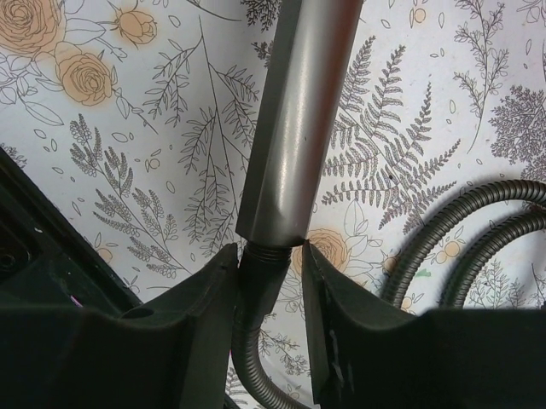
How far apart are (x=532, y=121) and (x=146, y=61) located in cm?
24.8

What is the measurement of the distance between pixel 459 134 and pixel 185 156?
176mm

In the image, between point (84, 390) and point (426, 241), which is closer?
point (84, 390)

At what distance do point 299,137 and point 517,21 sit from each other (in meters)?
0.183

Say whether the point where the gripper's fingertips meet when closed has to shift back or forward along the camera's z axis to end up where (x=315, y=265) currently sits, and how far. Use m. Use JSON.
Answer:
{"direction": "back", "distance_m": 0.036}

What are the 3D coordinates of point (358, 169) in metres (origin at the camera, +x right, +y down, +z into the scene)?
(0.055, -0.025, 0.215)

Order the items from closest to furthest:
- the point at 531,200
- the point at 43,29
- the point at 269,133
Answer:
the point at 269,133 → the point at 43,29 → the point at 531,200

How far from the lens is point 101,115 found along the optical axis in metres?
0.187

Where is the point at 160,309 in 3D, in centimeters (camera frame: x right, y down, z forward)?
(-2.6, 2.3, 7.7)

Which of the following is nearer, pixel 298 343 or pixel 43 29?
pixel 43 29

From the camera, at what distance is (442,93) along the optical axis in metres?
0.209

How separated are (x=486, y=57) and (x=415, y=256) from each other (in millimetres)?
133

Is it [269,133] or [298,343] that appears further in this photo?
[298,343]

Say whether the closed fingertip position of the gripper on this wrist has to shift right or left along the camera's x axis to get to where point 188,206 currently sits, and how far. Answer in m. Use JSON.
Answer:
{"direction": "left", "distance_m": 0.051}

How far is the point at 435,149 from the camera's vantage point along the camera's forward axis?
21.9 centimetres

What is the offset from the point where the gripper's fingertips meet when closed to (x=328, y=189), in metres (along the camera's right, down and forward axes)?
(0.037, -0.031, 0.067)

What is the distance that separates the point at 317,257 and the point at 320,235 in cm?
10.3

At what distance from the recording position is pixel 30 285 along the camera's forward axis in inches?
8.29

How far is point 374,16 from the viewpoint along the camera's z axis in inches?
7.57

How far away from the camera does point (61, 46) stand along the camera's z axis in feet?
0.575

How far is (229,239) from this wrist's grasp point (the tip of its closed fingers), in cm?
7.2

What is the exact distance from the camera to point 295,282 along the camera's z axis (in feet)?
0.756

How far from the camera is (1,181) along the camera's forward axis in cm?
19.0

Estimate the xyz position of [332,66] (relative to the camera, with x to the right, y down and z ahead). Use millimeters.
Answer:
(22, -52, 123)

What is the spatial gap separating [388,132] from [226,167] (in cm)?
10.4

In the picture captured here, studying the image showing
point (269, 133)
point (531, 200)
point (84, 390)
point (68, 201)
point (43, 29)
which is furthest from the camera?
point (531, 200)

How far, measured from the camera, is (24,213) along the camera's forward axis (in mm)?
198
